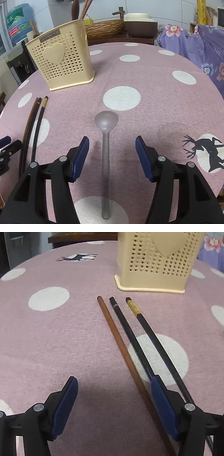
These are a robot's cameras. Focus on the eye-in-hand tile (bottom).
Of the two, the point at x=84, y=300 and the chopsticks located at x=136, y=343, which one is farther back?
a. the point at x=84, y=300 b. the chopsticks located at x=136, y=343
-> a
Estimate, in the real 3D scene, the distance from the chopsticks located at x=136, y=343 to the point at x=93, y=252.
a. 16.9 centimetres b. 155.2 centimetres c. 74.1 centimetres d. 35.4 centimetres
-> d
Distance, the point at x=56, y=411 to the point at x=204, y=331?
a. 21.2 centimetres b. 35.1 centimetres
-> a
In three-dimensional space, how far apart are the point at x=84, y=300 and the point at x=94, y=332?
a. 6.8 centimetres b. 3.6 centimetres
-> a
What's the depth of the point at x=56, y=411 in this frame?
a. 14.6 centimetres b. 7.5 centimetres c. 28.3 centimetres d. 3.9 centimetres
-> b
